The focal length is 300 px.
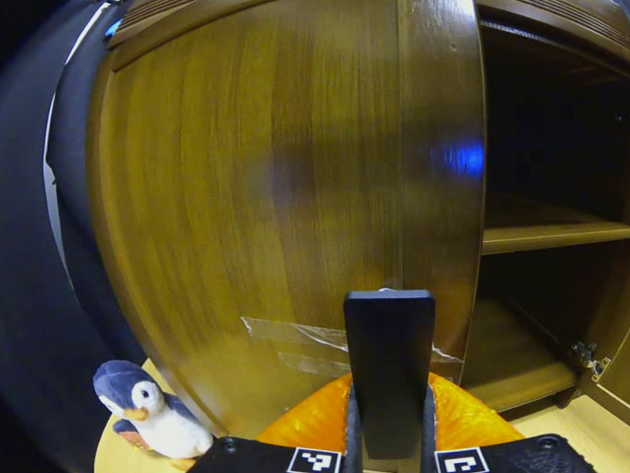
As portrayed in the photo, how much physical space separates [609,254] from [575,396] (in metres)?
0.295

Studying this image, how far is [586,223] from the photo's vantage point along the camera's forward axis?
0.666 ft

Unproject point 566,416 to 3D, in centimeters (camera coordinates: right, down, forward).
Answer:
(37.6, 34.3, 25.2)

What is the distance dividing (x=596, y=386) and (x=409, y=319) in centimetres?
40.1

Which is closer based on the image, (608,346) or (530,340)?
(608,346)

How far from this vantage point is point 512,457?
0.143ft

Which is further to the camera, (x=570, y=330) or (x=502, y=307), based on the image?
(x=502, y=307)

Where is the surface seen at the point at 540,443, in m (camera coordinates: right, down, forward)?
(0.058, 0.070, 0.045)

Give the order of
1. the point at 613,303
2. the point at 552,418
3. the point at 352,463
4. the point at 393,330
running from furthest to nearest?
the point at 552,418 → the point at 613,303 → the point at 393,330 → the point at 352,463

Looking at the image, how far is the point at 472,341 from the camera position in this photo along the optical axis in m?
0.415

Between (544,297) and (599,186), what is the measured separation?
24.2 centimetres

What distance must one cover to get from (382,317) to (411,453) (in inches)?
4.09

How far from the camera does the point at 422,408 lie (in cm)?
10.1

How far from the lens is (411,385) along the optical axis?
0.330 feet

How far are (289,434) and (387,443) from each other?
68 mm

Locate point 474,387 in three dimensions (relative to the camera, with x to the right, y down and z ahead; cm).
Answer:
(20.4, 23.9, 30.8)

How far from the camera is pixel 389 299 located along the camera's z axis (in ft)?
0.313

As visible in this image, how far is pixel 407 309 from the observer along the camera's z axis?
9.4 centimetres

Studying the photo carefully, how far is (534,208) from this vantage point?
28.5 cm

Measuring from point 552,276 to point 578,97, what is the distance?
12.25 inches

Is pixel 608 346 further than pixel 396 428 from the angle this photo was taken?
Yes

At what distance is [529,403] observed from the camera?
313 millimetres

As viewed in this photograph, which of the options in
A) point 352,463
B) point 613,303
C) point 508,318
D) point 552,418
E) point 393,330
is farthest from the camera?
point 508,318
